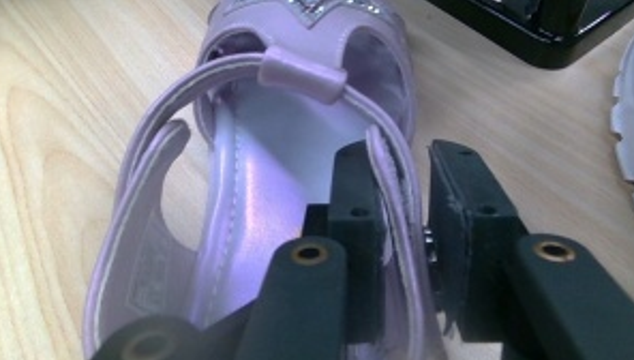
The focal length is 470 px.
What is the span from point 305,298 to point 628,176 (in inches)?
5.11

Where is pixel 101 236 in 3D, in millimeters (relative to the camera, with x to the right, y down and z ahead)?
(-65, 17, 150)

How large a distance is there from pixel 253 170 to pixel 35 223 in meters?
0.08

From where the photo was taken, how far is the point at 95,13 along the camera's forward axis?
22.1cm

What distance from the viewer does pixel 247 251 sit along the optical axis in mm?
116

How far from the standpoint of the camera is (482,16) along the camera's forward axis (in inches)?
7.27

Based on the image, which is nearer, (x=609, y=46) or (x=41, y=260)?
(x=41, y=260)

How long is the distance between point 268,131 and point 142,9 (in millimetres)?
131

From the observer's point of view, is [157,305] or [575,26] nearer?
[157,305]

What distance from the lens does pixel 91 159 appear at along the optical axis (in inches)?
6.63

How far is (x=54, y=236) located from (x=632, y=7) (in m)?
0.23

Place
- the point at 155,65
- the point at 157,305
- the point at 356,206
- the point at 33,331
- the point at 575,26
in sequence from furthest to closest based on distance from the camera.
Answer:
1. the point at 155,65
2. the point at 575,26
3. the point at 33,331
4. the point at 157,305
5. the point at 356,206

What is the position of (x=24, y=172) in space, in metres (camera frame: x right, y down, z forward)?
(-0.099, -0.003, 0.168)

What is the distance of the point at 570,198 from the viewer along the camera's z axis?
14.1 centimetres

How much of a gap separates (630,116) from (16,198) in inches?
8.02

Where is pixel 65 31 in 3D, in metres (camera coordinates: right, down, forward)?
(-0.112, -0.067, 0.215)

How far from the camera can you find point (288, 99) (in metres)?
0.13

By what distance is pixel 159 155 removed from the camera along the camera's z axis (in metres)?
0.10

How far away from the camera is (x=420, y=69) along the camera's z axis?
0.595ft

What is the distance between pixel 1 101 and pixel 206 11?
89 mm

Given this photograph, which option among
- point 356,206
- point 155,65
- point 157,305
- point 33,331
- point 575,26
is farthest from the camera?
point 155,65

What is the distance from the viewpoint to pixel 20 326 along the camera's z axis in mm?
135

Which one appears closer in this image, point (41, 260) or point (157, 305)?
point (157, 305)
